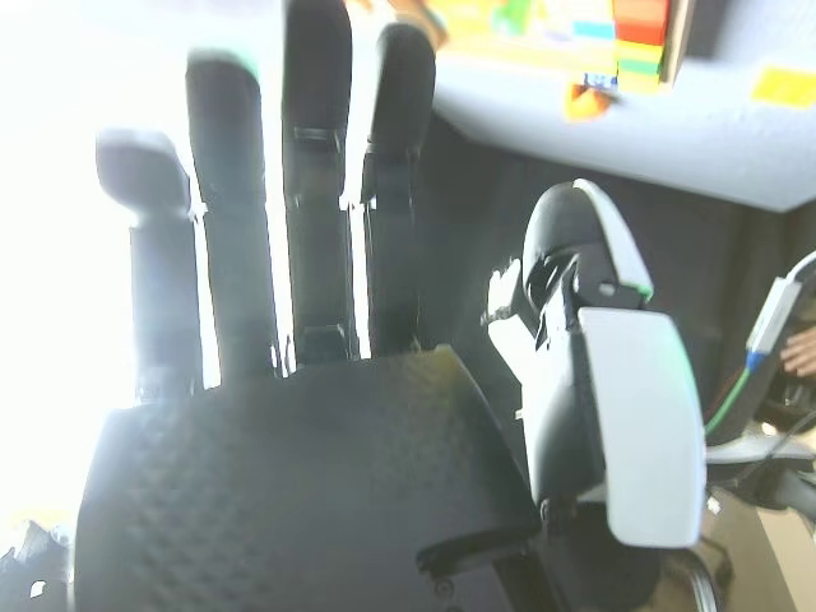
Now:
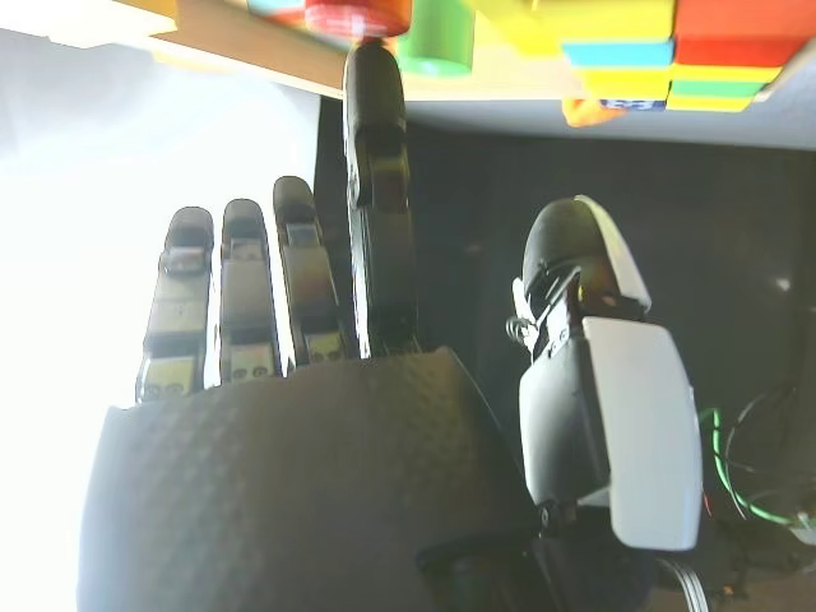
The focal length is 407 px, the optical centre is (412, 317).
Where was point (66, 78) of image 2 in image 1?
[245, 47]
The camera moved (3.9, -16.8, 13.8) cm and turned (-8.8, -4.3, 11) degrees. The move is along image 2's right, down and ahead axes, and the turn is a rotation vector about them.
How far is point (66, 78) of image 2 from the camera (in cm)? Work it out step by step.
Same point in image 1: (245, 47)
Lens distortion: too large to triangulate
Depth by eye ≈ 30.5 cm
